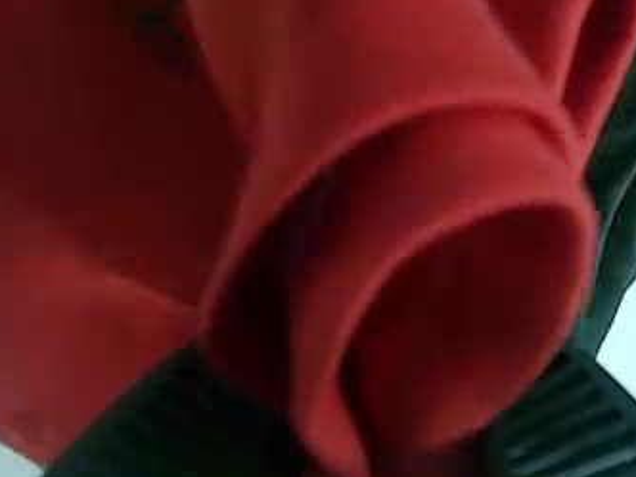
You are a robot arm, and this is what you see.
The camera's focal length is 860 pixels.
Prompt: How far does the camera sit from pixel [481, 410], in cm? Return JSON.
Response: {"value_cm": 9.7}

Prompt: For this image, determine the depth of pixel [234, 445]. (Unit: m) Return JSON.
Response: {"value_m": 0.098}

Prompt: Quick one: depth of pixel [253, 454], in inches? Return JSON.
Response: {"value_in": 3.8}

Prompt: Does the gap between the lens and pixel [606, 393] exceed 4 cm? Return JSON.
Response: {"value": true}

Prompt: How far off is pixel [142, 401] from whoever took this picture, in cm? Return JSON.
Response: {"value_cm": 10.4}

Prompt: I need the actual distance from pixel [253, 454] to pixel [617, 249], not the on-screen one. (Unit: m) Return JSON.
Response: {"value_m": 0.137}

